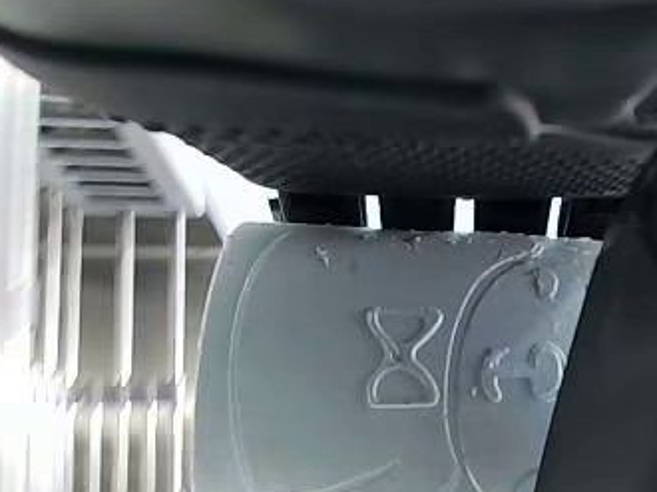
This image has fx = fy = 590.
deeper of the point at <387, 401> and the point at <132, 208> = the point at <132, 208>
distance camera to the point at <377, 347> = 0.086m
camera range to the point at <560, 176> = 0.072m
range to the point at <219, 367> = 0.090m
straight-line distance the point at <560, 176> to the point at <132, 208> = 0.400m
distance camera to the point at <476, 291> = 0.086m
